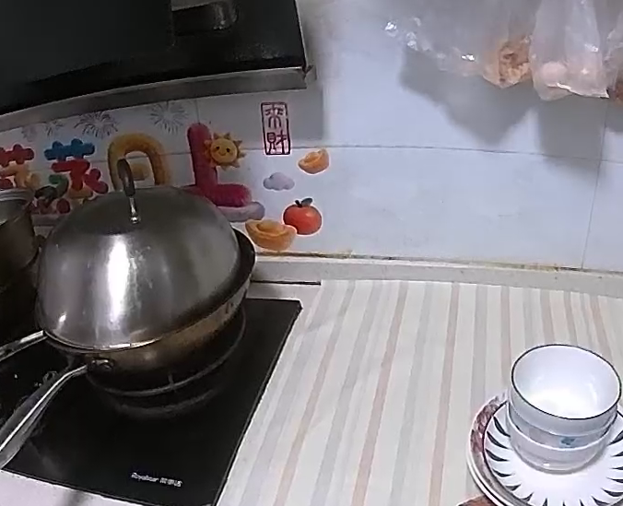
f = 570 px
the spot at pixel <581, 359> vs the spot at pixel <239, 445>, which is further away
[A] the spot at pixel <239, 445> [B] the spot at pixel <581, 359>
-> [A]
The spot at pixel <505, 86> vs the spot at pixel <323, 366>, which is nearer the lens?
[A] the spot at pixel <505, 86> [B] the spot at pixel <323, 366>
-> [A]
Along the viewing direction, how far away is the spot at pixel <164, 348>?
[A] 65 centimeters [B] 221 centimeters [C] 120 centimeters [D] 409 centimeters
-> [A]
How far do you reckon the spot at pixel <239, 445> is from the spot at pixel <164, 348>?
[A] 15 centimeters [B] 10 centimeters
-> [A]
